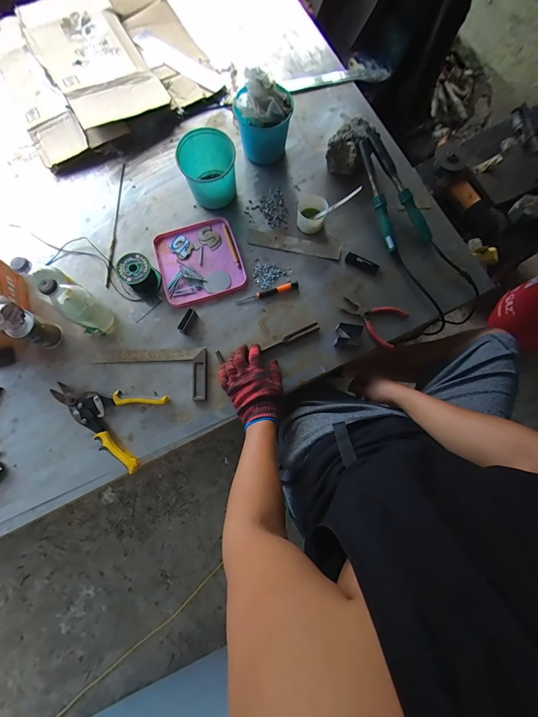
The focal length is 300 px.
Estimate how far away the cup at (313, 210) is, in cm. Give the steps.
Edges: (312, 194), (312, 234)
True span parallel to the image plane ≈ 9.3 cm
Apparent span = 234 − 194 = 40 px
Distance = focal length × true span / apparent span = 300 × 9.3 / 40 = 69.8 cm
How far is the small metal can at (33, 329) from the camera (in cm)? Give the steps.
Edges: (3, 331), (63, 338)
True span parallel to the image plane ≈ 12.1 cm
Apparent span = √((63 − 3)² + (338 − 331)²) = 60 px
Distance = focal length × true span / apparent span = 300 × 12.1 / 60 = 60.5 cm
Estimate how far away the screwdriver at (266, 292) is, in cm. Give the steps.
Edges: (236, 302), (298, 284)
True span parallel to the image plane ≈ 14.6 cm
Apparent span = √((298 − 236)² + (302 − 284)²) = 65 px
Distance = focal length × true span / apparent span = 300 × 14.6 / 65 = 67.4 cm
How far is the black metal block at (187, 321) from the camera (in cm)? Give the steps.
Edges: (195, 311), (181, 333)
True span parallel to the image plane ≈ 5.7 cm
Apparent span = √((195 − 181)² + (333 − 311)²) = 26 px
Distance = focal length × true span / apparent span = 300 × 5.7 / 26 = 65.8 cm
